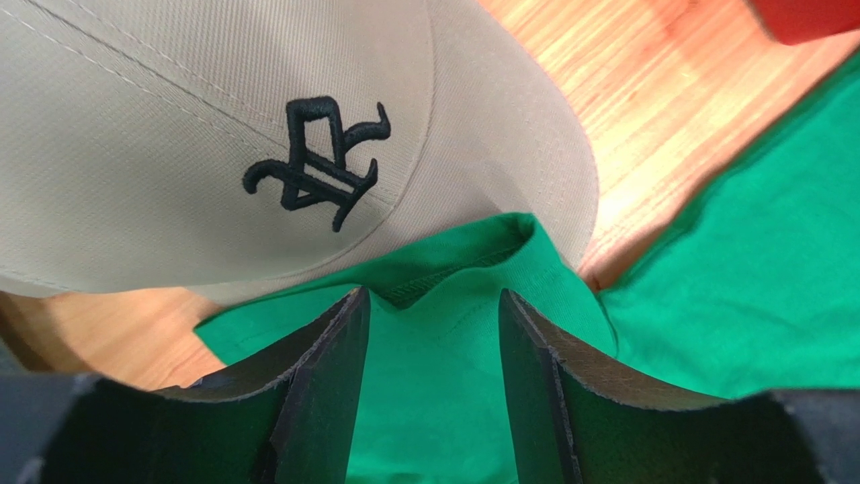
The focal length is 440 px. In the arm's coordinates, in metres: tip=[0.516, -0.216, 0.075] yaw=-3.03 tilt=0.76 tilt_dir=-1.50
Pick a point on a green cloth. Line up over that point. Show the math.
Green cloth: at (431, 437)
Spot straight below the gripper: (432, 293)
Offset right in the image ≈ 0.000 m
Offset up in the image ≈ -0.077 m
Image right, in the arm's axes = (cos(yaw), sin(yaw)) = (cos(-3.03), sin(-3.03)) = (-0.994, -0.111)
Image up, in the arm's axes = (-sin(yaw), cos(yaw)) = (0.111, -0.994)
Move = offset right * image right + offset up * image up = 0.000 * (-0.994, -0.111) + (-0.077) * (0.111, -0.994) = (-0.009, 0.077) m
Target = tip + move = (0.516, -0.216) + (-0.009, 0.077) = (0.507, -0.139) m
Length of the move = sqrt((-0.009)^2 + 0.077^2) = 0.078 m
Already lined up (within 0.02 m)? 0.078 >= 0.02, so no
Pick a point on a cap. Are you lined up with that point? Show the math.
Cap: at (249, 140)
Spot straight below the gripper: (432, 293)
Offset right in the image ≈ -0.048 m
Offset up in the image ≈ 0.050 m
Image right, in the arm's axes = (cos(yaw), sin(yaw)) = (cos(-3.03), sin(-3.03)) = (-0.994, -0.111)
Image up, in the arm's axes = (-sin(yaw), cos(yaw)) = (0.111, -0.994)
Move = offset right * image right + offset up * image up = -0.048 * (-0.994, -0.111) + 0.050 * (0.111, -0.994) = (0.053, -0.044) m
Target = tip + move = (0.516, -0.216) + (0.053, -0.044) = (0.569, -0.260) m
Length of the move = sqrt(0.053^2 + (-0.044)^2) = 0.069 m
Lined up (within 0.02 m)? 0.069 >= 0.02, so no
